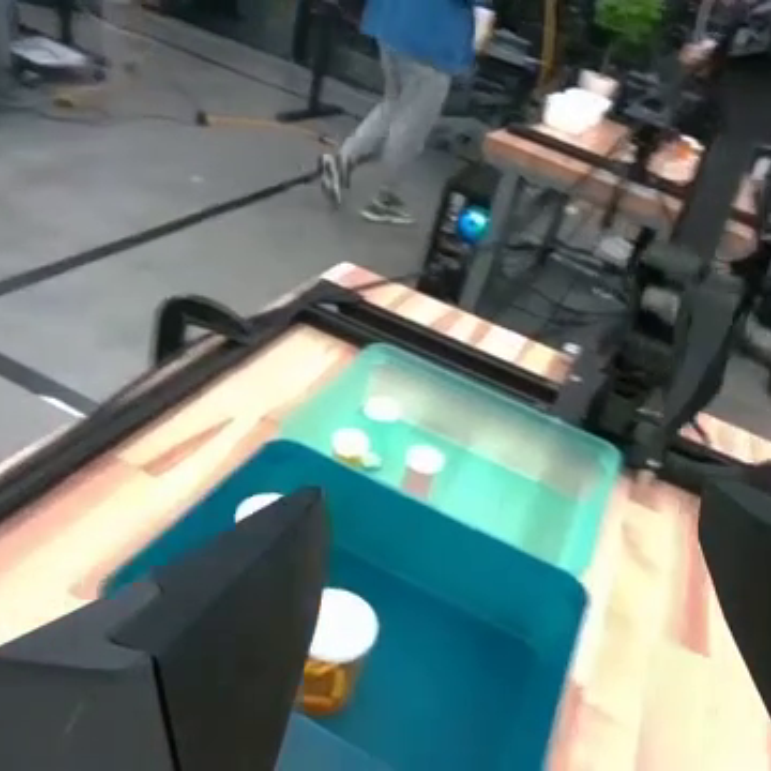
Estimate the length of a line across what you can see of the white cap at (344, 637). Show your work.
True size ≈ 4.0 cm
Endpoints: (339, 661), (354, 595)
Size in the image = √((354 - 339)² + (661 - 595)²) = 68 px
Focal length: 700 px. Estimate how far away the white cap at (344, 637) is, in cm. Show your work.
Depth = focal length × true size / size in the image = 700 × 4.0 / 68 = 41.2 cm
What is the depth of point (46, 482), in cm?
49.7
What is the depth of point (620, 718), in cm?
48.0
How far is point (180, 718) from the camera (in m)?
0.062
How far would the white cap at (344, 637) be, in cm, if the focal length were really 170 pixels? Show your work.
Depth = focal length × true size / size in the image = 170 × 4.0 / 68 = 10.0 cm
